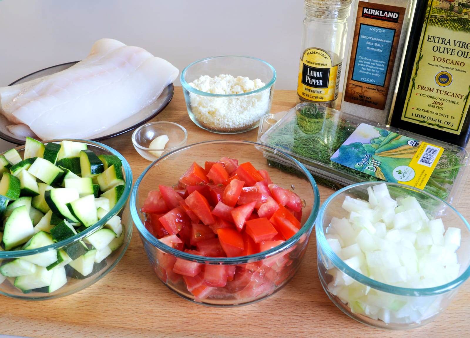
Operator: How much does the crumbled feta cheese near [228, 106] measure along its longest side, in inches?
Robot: 3.7
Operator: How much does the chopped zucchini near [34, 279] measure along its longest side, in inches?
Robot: 1.3
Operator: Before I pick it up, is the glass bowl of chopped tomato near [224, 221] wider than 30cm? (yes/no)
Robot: no
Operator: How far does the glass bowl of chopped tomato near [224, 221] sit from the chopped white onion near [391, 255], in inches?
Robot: 5.6
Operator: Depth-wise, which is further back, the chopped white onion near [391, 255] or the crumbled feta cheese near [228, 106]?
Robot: crumbled feta cheese
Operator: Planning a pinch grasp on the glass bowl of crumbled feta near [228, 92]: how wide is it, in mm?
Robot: 108
